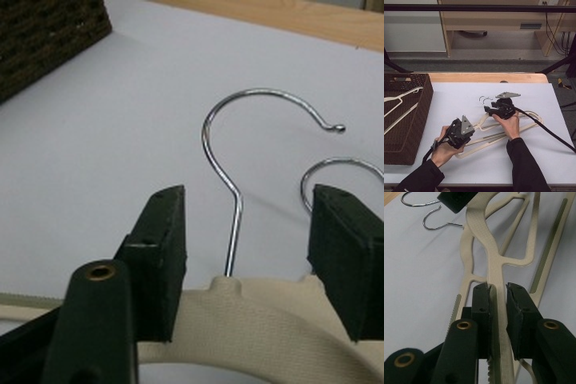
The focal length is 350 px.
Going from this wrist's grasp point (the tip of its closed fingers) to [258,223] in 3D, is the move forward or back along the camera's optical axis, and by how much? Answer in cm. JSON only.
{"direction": "forward", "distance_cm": 7.0}

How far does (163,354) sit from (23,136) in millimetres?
240

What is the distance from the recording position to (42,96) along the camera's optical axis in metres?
0.303

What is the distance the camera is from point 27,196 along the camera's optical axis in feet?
0.758

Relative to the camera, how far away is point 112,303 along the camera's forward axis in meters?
0.061

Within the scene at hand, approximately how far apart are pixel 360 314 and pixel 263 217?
0.111 m

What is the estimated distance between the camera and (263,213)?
184mm

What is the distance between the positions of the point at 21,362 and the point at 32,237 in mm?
155

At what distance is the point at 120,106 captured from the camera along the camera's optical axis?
0.272m

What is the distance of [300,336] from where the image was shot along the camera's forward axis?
75 millimetres

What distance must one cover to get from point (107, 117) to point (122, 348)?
0.769ft

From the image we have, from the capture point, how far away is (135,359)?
5.1cm

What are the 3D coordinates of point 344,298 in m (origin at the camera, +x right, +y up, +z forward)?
(0.037, -0.025, 0.080)

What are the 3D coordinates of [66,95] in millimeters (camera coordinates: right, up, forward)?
(-103, 80, 297)

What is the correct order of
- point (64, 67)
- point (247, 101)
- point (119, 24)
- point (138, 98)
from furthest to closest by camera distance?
point (119, 24), point (64, 67), point (138, 98), point (247, 101)

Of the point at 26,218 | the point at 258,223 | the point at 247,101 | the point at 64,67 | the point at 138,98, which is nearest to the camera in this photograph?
the point at 258,223

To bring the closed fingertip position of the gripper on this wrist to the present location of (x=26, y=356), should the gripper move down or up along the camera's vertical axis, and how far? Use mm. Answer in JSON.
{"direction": "down", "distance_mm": 24}

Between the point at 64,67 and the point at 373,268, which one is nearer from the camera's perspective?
the point at 373,268

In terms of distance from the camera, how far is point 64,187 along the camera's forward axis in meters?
0.228

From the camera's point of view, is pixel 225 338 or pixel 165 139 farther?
pixel 165 139

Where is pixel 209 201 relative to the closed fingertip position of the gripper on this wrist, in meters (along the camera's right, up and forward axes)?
(-0.008, 0.001, 0.086)

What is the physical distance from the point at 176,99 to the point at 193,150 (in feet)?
0.190

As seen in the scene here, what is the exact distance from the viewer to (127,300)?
0.062 m

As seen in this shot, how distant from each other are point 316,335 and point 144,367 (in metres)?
0.097

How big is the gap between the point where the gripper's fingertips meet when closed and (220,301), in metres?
0.037

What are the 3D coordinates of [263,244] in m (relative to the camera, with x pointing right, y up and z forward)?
(0.036, -0.026, 0.173)

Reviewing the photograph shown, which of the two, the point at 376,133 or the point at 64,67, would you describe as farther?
the point at 64,67
